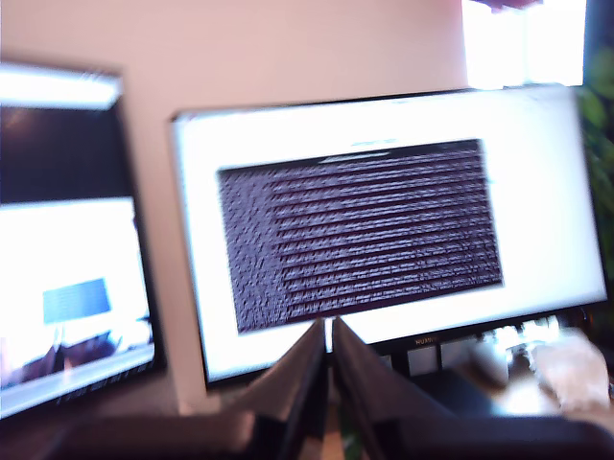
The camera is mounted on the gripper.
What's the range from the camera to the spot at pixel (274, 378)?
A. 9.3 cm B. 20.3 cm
A.
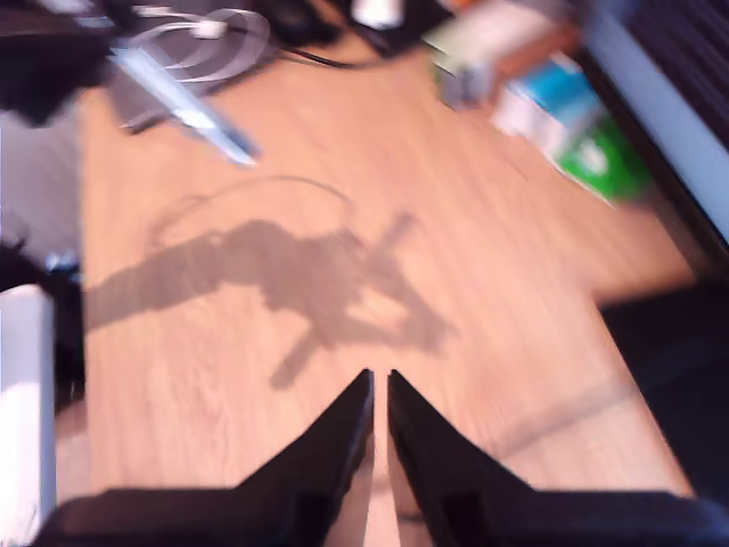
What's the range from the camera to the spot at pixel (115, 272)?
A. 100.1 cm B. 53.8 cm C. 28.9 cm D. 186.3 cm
B.
